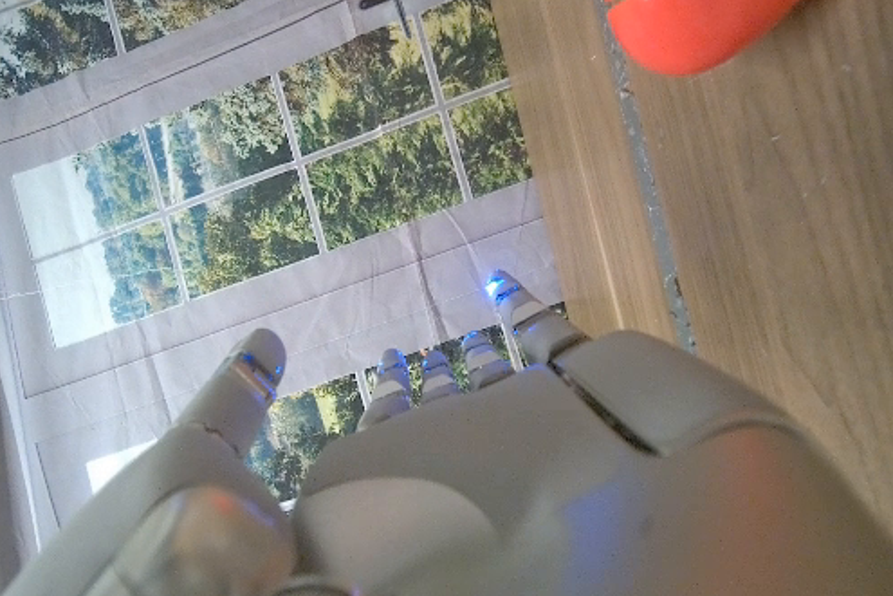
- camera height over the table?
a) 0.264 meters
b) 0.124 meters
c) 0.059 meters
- b
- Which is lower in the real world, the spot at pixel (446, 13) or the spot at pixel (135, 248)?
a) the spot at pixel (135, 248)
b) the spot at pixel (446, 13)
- b
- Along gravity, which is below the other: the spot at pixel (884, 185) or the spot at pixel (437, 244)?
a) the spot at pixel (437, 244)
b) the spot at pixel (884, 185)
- b
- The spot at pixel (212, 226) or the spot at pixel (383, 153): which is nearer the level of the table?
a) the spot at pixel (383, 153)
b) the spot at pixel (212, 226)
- a
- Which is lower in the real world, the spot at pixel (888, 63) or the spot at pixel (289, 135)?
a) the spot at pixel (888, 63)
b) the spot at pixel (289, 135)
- a
